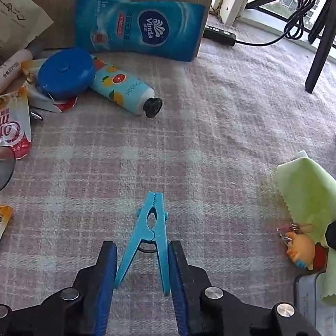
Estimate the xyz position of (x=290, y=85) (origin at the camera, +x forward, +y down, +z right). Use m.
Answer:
(0.273, -0.111, 0.164)

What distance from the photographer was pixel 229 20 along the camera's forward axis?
0.986ft

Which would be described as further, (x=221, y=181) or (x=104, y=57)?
(x=104, y=57)

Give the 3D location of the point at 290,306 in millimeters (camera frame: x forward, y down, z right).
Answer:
(65, 47, 45)

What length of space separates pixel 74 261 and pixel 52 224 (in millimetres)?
28

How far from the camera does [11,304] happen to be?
0.107m

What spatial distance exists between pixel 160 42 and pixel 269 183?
16.7cm

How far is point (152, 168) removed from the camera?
0.173m

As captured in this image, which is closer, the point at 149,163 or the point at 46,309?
the point at 46,309

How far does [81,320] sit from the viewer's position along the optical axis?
6.3 centimetres

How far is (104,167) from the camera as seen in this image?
0.539ft

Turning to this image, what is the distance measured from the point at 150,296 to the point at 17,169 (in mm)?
128

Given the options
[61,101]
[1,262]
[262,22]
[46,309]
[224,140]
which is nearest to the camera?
[46,309]

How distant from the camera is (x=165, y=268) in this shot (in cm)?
11.2

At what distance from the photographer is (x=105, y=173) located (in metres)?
0.162

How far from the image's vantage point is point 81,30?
192 millimetres

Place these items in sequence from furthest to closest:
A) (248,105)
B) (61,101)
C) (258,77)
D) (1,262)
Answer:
(258,77), (248,105), (61,101), (1,262)

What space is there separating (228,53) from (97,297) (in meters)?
0.287

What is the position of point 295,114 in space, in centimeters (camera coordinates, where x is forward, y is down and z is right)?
(24.6, -6.4, 15.0)

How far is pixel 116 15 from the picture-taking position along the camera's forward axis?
7.40 inches

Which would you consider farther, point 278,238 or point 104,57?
point 104,57

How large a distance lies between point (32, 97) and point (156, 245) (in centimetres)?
15.1

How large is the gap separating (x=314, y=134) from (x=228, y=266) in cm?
19.2
